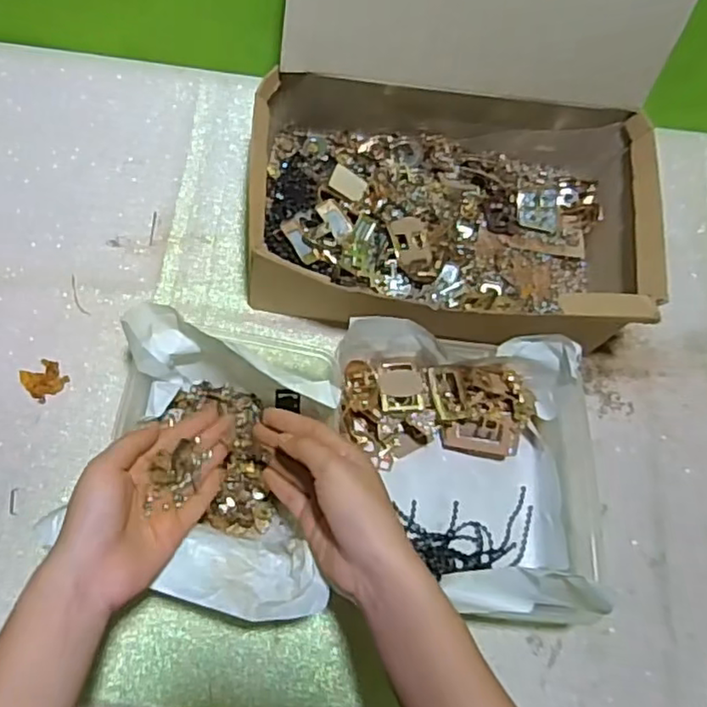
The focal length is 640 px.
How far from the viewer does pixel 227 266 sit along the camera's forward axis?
0.588m

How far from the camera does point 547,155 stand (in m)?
0.666

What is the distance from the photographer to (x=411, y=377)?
533 millimetres

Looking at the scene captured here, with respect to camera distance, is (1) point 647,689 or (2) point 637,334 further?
(2) point 637,334

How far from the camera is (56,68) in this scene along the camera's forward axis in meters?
0.621

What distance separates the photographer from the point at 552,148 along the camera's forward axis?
0.651 m

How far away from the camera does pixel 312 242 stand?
547 millimetres

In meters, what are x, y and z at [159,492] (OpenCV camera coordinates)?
(-0.134, 0.091, 0.419)

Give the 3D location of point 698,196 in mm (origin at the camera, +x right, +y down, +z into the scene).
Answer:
(335, -163, 693)

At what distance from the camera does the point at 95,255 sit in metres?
0.567

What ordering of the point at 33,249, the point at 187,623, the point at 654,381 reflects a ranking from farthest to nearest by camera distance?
1. the point at 654,381
2. the point at 33,249
3. the point at 187,623

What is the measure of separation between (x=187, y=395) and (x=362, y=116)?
309 millimetres

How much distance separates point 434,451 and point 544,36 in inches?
14.05

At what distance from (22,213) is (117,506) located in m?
0.342

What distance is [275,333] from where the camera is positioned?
22.57 inches

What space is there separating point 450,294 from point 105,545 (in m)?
0.344

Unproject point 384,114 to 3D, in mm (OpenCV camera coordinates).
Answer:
(23, -230, 601)

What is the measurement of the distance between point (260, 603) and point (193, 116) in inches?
18.43

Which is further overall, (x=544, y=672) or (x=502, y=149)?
(x=502, y=149)

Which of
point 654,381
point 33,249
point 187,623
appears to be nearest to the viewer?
point 187,623

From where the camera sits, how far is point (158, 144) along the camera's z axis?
0.615 m

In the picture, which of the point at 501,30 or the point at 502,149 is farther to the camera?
the point at 502,149

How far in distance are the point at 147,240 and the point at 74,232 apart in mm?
71
